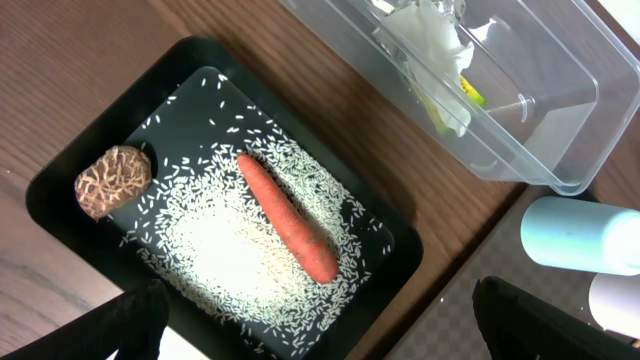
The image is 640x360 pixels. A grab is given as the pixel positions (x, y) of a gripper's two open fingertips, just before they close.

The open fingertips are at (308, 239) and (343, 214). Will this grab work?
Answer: No

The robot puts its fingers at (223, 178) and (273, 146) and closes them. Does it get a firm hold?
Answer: No

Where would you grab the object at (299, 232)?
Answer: [[263, 234], [305, 202]]

